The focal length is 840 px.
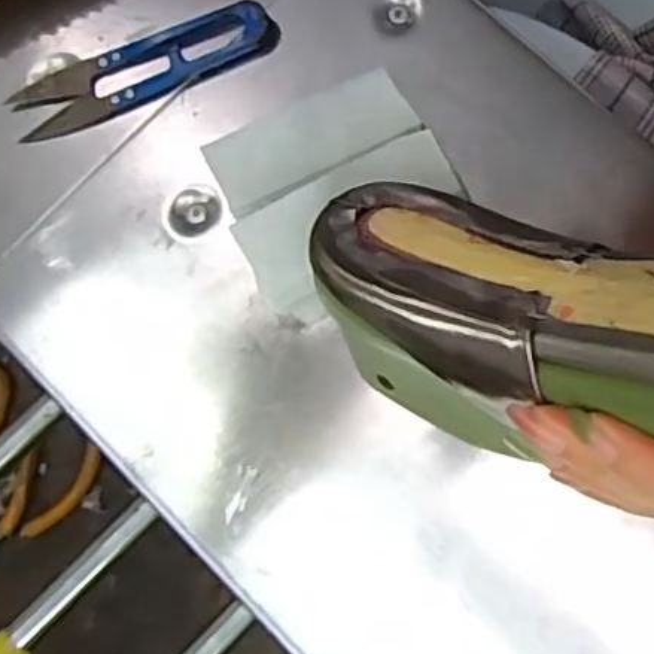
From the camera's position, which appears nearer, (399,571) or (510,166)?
(510,166)

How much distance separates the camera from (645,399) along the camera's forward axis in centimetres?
20.8

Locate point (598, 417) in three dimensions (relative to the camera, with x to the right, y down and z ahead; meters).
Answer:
(0.073, 0.024, 0.219)

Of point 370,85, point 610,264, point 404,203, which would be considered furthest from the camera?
point 370,85

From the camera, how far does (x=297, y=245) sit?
0.318 m

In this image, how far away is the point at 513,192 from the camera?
0.350 metres

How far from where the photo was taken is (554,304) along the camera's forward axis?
0.761ft

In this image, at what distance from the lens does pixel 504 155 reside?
0.352 m

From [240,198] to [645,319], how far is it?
0.195 metres

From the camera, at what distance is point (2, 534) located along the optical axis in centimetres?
60.0

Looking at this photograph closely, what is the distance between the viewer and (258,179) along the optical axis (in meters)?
0.356

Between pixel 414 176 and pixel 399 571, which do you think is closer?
pixel 414 176

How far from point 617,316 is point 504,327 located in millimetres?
33

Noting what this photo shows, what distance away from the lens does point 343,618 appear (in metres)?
0.790

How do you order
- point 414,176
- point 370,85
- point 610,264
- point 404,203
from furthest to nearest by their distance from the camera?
point 370,85 → point 414,176 → point 404,203 → point 610,264

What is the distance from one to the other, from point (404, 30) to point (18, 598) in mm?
435

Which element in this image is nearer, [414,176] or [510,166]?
[414,176]

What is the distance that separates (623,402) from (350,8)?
23.4 cm

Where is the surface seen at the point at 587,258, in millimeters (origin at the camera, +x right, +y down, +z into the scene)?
(78, -21, 243)

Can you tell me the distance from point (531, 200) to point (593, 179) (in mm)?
29

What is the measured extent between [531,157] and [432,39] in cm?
6.9

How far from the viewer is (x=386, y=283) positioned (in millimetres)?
258

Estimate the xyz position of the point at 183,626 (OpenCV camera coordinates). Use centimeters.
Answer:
(-8.5, 18.5, 57.0)
